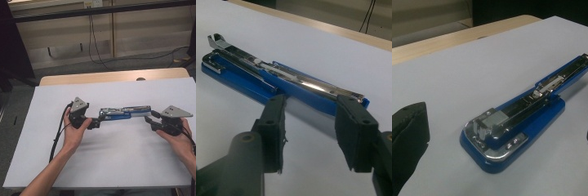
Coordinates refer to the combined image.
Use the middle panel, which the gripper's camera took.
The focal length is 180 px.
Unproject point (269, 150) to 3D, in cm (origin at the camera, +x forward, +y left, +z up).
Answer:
(7.4, 1.0, -2.2)

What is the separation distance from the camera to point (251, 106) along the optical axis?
0.194 meters

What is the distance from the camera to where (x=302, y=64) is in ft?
0.857

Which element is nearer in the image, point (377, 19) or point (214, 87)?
point (214, 87)

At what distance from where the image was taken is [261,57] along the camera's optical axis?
272mm

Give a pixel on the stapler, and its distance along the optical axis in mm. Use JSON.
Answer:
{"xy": [278, 77], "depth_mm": 182}

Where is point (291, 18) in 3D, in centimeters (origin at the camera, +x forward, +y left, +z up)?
(46.9, 0.7, 21.1)

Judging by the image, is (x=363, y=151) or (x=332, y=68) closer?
(x=363, y=151)

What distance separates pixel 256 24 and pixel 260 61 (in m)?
0.203

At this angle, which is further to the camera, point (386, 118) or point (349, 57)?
point (349, 57)

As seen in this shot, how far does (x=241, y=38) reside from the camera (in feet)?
1.048

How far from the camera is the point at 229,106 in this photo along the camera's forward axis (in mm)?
193

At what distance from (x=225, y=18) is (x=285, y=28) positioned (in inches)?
5.57

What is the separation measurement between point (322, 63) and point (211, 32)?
0.219 metres

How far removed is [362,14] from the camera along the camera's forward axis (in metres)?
1.243

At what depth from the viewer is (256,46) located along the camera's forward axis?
297mm

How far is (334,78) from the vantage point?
238 millimetres

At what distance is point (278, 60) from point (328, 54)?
83mm
